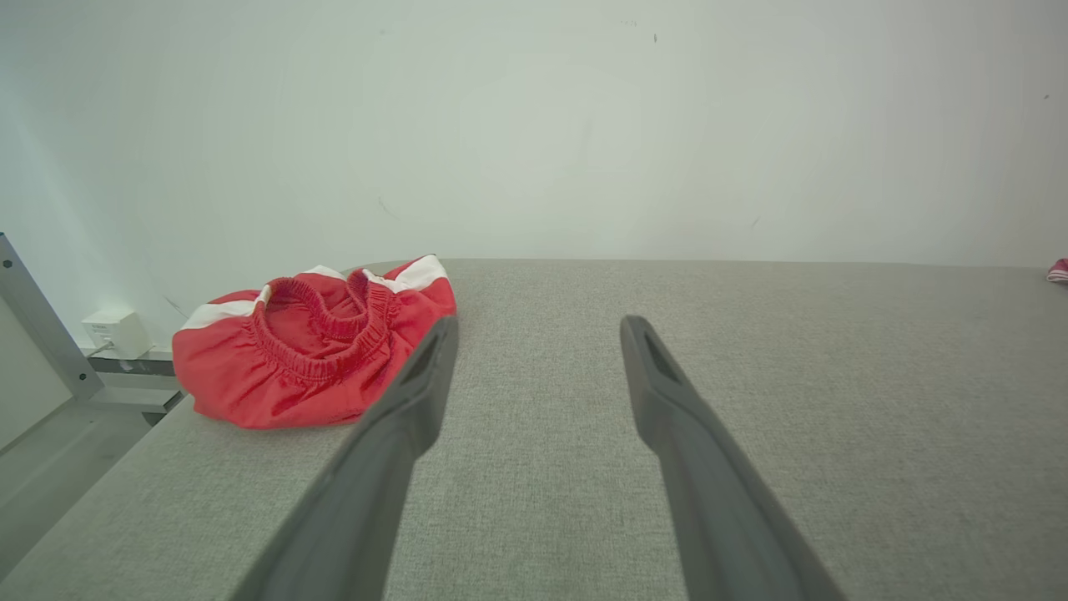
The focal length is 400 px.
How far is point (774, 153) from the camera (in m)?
0.565
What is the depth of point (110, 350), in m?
0.745
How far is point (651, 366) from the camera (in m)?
0.091
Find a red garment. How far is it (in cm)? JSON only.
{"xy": [290, 351], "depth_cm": 25.6}
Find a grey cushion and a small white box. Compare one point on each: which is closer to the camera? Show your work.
Grey cushion: pixel (877, 372), depth ≈ 27.8 cm
Small white box: pixel (117, 328), depth ≈ 72.3 cm
Depths: 27.8 < 72.3
Answer: grey cushion
